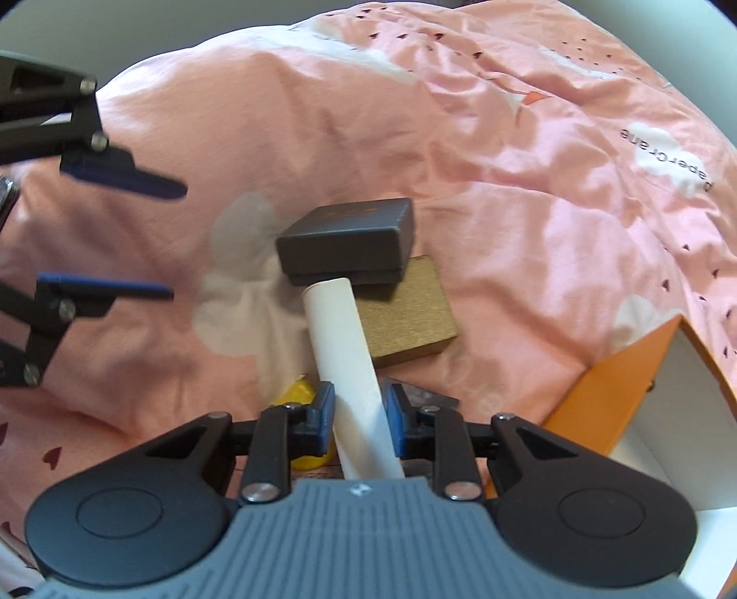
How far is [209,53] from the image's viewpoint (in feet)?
0.595

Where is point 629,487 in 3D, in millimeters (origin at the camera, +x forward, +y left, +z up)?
(45, -52, -35)

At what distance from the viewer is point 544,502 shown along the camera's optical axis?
0.048 meters

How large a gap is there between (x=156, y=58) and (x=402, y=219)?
0.757 feet

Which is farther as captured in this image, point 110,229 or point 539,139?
point 539,139

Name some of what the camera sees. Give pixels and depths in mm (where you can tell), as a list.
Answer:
- yellow tape measure (300, 396)
- white tube (343, 336): 145 mm
- dark grey box (348, 246): 172 mm
- gold box (408, 317): 208 mm
- dark foil packet (425, 396)

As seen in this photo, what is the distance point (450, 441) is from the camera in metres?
0.078

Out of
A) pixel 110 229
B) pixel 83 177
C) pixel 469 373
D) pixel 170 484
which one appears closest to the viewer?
pixel 170 484

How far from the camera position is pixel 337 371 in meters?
0.139

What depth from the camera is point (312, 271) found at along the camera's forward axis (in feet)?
0.600

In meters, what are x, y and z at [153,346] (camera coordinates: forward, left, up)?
(0.177, 0.126, -0.021)

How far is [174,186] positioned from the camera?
0.116m

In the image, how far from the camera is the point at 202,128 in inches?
6.83

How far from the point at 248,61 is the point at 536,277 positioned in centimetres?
26.3

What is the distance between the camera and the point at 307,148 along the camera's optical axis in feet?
0.697

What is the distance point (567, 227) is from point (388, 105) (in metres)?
0.179

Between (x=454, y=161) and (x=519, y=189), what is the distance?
62 millimetres

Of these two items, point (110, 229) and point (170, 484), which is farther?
point (110, 229)
